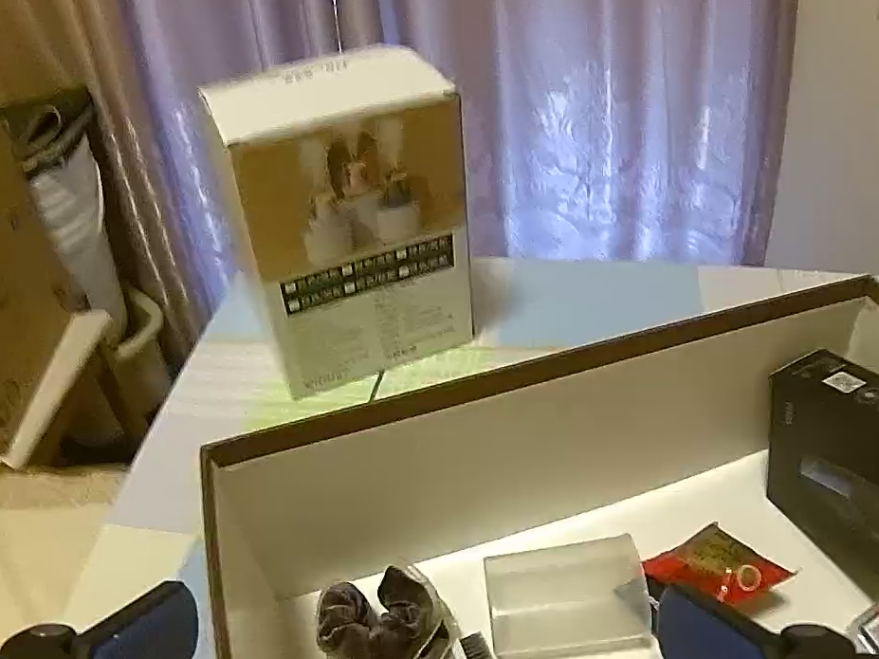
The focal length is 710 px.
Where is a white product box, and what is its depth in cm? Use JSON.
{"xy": [337, 155], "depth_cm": 36.0}
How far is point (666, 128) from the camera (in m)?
1.221
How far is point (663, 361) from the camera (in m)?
0.308
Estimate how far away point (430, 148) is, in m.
0.380
